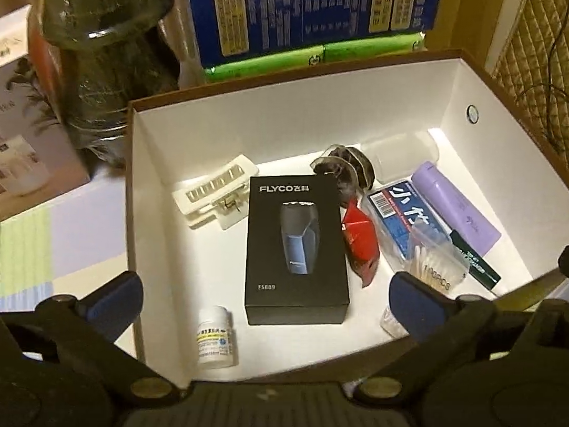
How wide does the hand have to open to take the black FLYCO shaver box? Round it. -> 8 centimetres
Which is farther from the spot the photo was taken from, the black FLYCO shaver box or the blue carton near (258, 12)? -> the blue carton
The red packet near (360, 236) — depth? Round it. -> 32 centimetres
